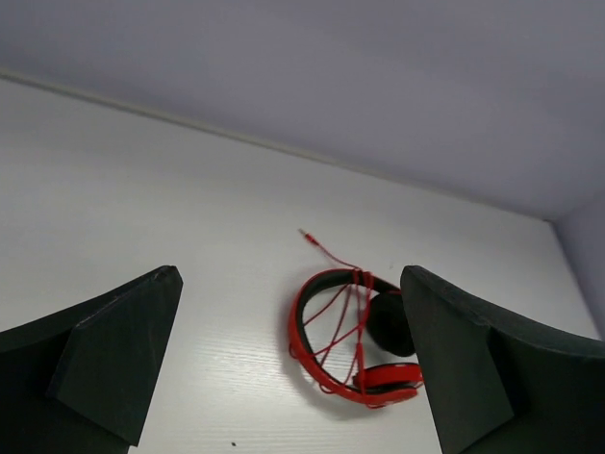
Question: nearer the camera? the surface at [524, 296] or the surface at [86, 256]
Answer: surface at [86, 256]

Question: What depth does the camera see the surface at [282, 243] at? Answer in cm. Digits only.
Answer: 55.4

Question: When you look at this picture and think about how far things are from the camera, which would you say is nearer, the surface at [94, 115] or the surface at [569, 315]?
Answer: surface at [94, 115]

